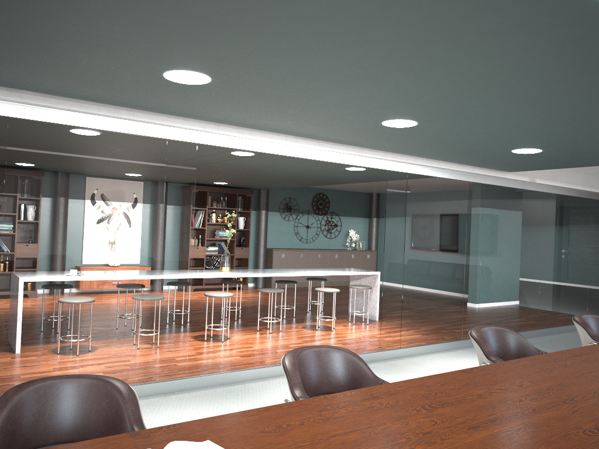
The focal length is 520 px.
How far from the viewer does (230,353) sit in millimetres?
5132

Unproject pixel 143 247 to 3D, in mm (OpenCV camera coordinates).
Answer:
(-1124, 162, 3727)

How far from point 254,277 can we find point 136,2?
30.8ft

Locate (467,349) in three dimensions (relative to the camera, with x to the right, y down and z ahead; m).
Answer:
(1.87, 1.39, 5.78)

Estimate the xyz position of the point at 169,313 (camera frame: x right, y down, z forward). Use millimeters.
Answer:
(-965, 660, 3862)

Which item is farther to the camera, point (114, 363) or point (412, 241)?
point (412, 241)

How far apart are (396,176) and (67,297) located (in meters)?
3.21

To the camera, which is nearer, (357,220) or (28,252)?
(28,252)

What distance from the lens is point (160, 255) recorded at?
380cm

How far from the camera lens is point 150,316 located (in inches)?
148

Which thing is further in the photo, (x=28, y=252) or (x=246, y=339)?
(x=246, y=339)

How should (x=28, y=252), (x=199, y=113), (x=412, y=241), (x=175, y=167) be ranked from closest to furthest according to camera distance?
(x=28, y=252)
(x=199, y=113)
(x=175, y=167)
(x=412, y=241)

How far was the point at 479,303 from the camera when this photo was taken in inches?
237

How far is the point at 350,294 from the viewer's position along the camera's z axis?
787cm

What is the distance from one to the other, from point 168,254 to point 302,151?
146 cm

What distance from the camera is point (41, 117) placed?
10.9ft

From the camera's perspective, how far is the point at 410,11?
5.92 feet

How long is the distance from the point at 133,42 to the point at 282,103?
1.14m

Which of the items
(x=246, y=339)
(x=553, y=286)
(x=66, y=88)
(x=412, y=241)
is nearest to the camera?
(x=66, y=88)

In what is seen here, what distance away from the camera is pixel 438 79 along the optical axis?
258 centimetres

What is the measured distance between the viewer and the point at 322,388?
7.08ft

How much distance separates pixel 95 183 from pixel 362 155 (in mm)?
2383

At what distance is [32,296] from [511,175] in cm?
520
